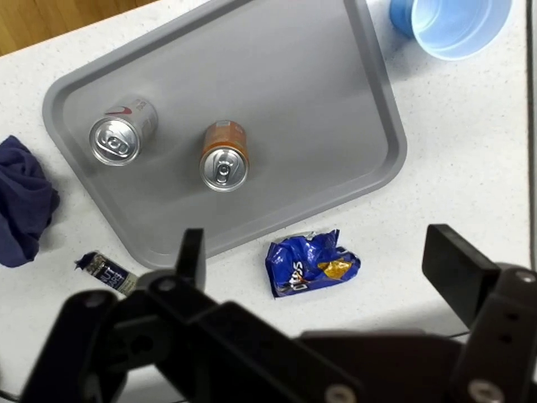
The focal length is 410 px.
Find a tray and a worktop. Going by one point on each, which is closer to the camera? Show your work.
Tray: at (312, 84), depth ≈ 51.5 cm
Worktop: at (458, 184), depth ≈ 57.9 cm
Depths: 51.5 < 57.9
Closer to the camera: tray
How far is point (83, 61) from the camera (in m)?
0.501
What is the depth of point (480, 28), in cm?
40.8
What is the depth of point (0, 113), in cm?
52.6
